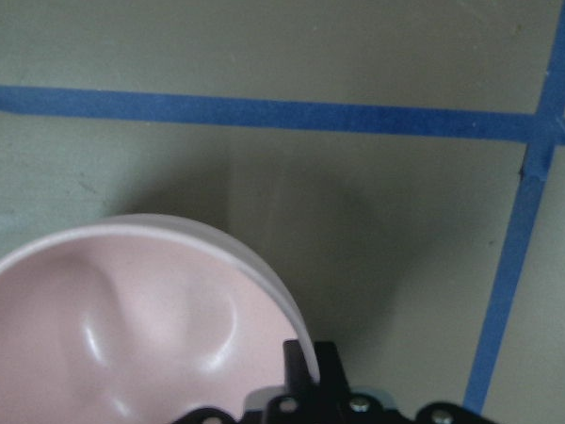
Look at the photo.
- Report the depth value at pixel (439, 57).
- 15.2 centimeters
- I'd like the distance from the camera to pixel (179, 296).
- 18.0 centimeters
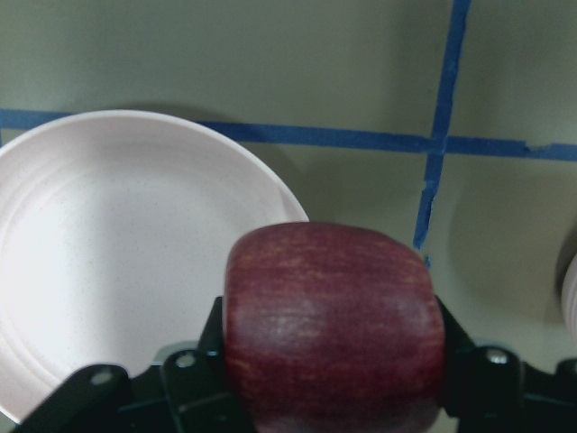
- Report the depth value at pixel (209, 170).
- 22.0 centimeters
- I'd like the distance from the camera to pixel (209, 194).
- 22.7 centimeters
